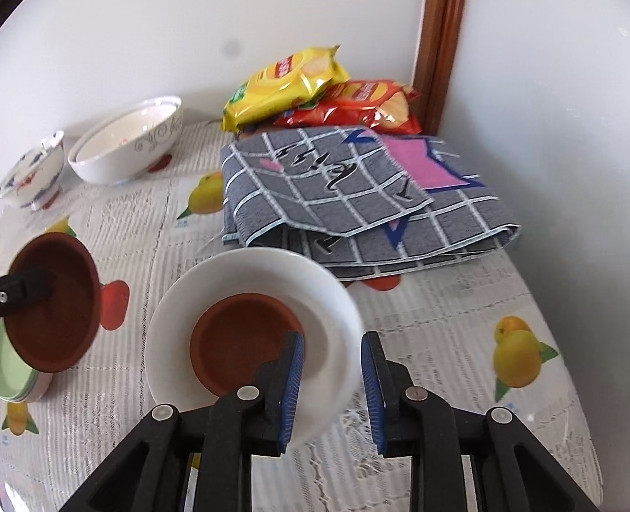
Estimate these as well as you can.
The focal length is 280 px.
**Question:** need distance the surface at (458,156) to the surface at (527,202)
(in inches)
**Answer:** 6.0 in.

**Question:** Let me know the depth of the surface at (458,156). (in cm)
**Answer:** 29.0 cm.

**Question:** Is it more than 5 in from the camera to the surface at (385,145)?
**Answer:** Yes.

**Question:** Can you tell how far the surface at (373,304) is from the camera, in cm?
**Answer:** 21.7 cm.

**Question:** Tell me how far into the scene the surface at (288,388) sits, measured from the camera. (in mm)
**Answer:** 81 mm.

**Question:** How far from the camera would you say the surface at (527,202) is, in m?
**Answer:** 0.326 m.

